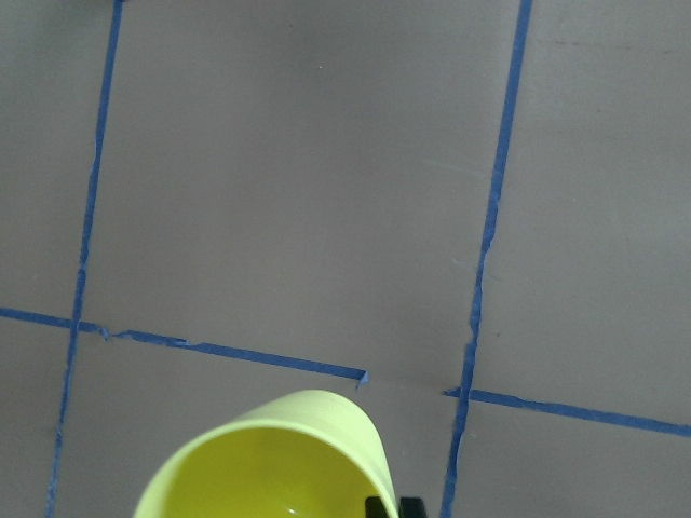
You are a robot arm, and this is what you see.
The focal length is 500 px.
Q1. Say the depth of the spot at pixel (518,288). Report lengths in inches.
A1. 17.6 inches

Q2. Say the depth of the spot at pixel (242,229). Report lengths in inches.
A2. 19.3 inches

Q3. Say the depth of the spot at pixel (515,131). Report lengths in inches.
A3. 17.8 inches

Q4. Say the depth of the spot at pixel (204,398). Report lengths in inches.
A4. 19.3 inches

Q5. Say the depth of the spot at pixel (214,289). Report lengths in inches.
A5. 19.4 inches

